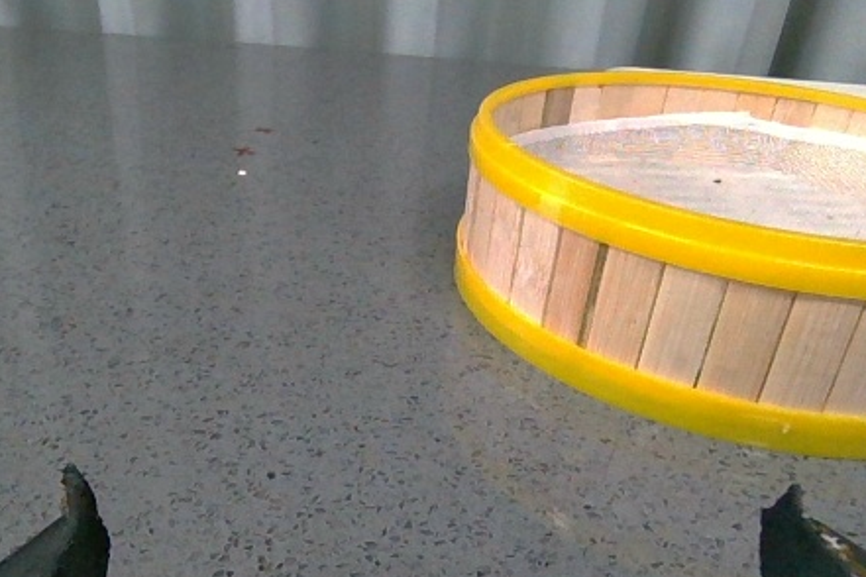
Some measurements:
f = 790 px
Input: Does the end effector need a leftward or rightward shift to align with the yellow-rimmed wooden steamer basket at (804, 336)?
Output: right
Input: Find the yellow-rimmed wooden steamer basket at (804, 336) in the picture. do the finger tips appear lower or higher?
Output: lower
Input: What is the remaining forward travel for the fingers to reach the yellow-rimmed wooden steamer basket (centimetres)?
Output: 11
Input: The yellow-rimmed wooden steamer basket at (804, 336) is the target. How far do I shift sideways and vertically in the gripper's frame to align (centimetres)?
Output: 12 to the right, then 3 down
